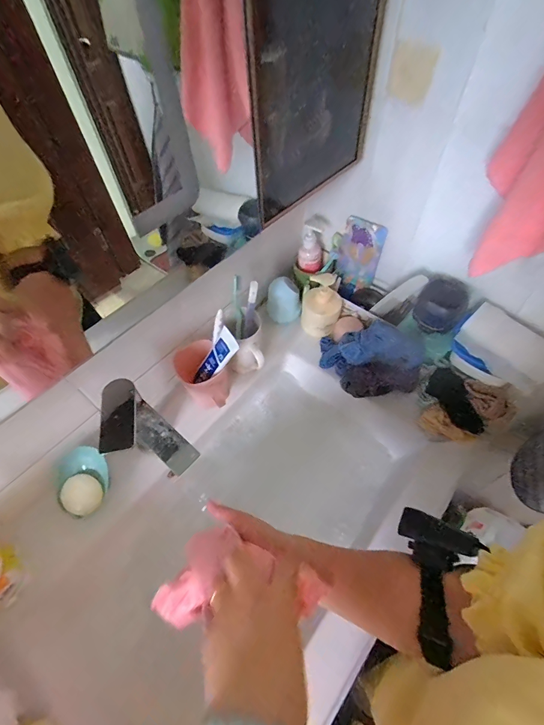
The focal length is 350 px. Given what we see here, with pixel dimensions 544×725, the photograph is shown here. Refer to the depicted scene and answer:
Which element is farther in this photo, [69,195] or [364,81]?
[69,195]

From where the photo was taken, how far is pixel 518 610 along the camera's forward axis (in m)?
0.244

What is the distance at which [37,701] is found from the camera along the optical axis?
1.430 feet

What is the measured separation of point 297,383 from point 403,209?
380mm

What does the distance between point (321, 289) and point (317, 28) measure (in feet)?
1.182

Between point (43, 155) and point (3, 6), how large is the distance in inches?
18.23

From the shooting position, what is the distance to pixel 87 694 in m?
0.456

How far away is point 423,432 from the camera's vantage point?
616mm

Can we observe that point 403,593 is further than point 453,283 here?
No

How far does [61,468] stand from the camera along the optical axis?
20.82 inches

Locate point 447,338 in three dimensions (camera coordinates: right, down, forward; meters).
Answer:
(0.308, -0.043, 0.612)

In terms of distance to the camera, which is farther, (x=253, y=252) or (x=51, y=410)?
(x=253, y=252)

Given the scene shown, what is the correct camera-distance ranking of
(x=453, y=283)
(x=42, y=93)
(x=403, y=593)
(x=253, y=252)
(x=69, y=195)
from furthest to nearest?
(x=69, y=195)
(x=42, y=93)
(x=253, y=252)
(x=453, y=283)
(x=403, y=593)

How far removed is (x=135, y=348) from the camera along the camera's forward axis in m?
0.588

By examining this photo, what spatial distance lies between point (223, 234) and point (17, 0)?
1.292 metres

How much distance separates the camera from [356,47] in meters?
0.444

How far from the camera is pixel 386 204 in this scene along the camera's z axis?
64.5 cm

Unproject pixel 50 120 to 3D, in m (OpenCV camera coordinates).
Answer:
(-0.931, -1.017, 1.464)

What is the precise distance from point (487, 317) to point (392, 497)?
35.1cm

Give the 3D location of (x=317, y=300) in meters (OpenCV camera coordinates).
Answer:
(0.087, -0.117, 0.661)

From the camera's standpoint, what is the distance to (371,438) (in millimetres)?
663

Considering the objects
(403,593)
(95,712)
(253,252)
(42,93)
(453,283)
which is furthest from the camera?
(42,93)

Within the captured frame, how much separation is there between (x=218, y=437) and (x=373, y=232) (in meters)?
0.480
